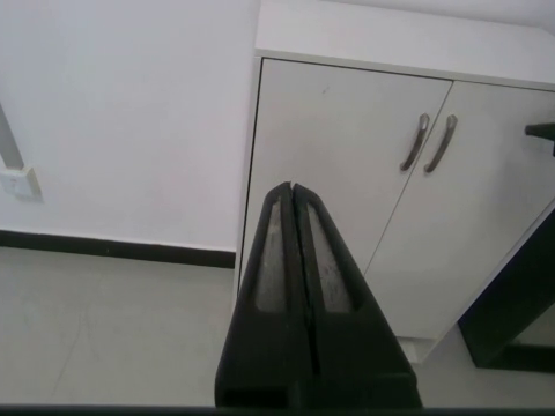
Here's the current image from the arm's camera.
* **the cabinet at (400, 173) depth estimate:** 607 mm
* **depth reading for the spot at (354, 90):** 503 mm
* **depth reading for the spot at (313, 50):** 477 mm
* **Euclidean distance the spot at (111, 276) to the cabinet at (400, 173):** 917 mm
* **depth to the spot at (139, 24):** 726 mm
